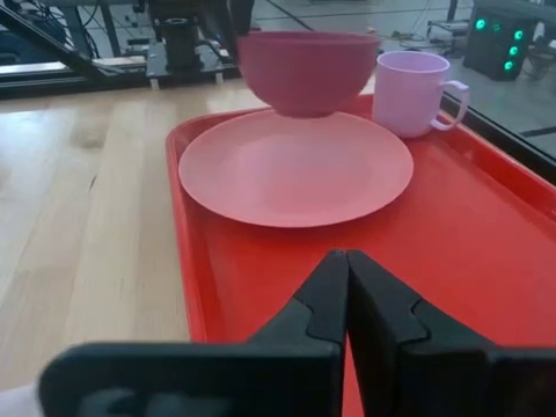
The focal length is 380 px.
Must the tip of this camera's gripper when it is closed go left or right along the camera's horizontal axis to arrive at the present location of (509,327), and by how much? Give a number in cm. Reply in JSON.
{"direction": "right", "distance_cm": 14.5}

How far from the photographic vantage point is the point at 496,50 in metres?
3.539

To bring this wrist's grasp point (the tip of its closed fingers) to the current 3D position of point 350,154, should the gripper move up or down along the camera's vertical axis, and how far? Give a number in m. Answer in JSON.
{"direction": "up", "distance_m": 0.082}

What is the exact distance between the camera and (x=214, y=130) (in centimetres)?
46.7

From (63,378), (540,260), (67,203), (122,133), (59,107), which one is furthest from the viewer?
(59,107)

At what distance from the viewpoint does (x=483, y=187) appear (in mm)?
387

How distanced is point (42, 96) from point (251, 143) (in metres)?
0.393

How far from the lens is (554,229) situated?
0.328 metres

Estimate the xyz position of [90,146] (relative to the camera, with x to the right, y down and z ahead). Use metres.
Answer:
(-0.234, -0.078, 0.490)

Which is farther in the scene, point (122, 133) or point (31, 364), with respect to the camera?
point (122, 133)

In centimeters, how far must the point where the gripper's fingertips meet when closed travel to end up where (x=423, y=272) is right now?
21.6

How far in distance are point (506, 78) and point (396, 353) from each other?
4404 millimetres

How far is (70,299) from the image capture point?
0.296 m

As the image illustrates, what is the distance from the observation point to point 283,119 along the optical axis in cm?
49.4

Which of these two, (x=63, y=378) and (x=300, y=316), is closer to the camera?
(x=63, y=378)

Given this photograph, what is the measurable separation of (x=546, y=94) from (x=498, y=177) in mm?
3782

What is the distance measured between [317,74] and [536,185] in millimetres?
246

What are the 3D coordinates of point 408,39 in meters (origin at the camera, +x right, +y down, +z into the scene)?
(1.638, -2.112, 4.512)

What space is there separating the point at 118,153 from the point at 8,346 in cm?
26.1

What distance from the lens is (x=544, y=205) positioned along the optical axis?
0.344 m

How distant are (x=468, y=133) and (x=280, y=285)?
0.312m

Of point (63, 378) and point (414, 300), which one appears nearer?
point (63, 378)

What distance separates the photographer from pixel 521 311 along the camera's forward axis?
0.262m

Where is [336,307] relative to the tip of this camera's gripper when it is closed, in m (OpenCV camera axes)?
(-0.009, 0.000, -0.038)

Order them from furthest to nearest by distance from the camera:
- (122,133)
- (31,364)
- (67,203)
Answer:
(122,133) → (67,203) → (31,364)

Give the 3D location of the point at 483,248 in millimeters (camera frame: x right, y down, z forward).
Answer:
(183, 35, 314)

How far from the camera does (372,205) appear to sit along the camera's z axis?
1.136 ft
